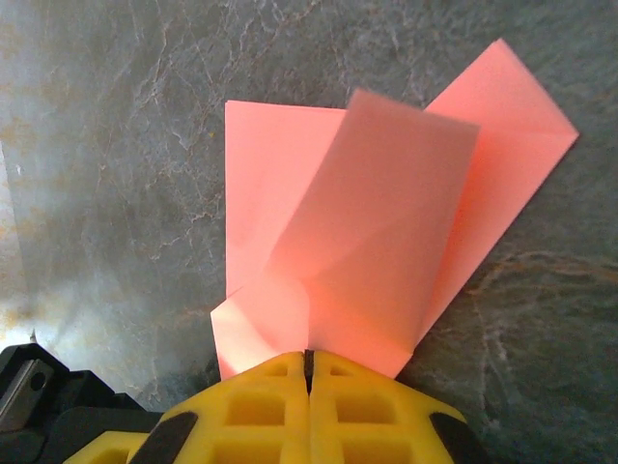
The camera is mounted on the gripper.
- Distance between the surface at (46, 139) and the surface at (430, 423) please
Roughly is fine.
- About 14 inches.
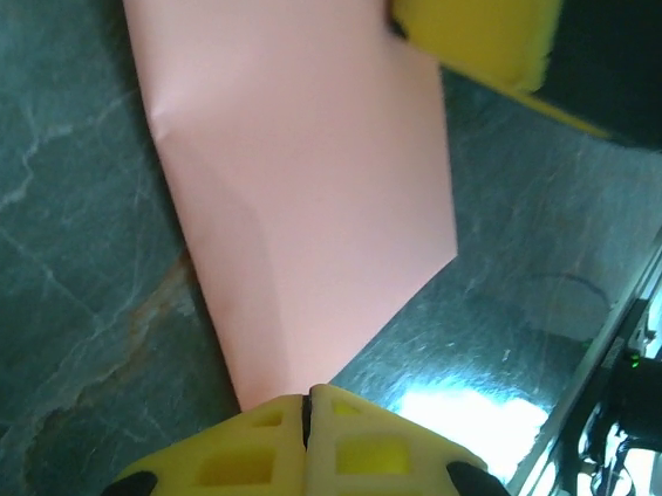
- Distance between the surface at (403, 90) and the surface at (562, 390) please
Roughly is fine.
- About 10 inches.
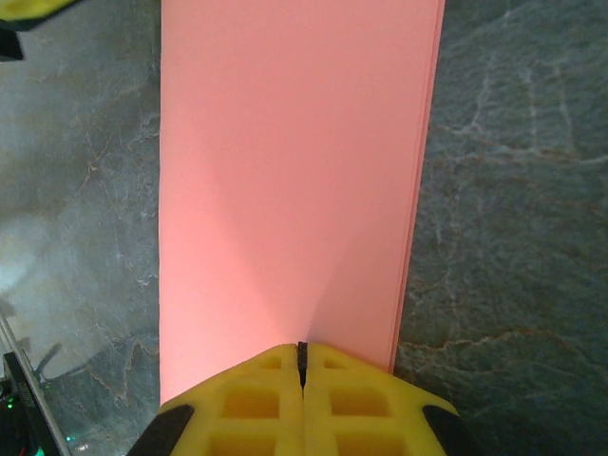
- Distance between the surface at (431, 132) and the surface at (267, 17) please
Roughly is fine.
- About 2 inches.
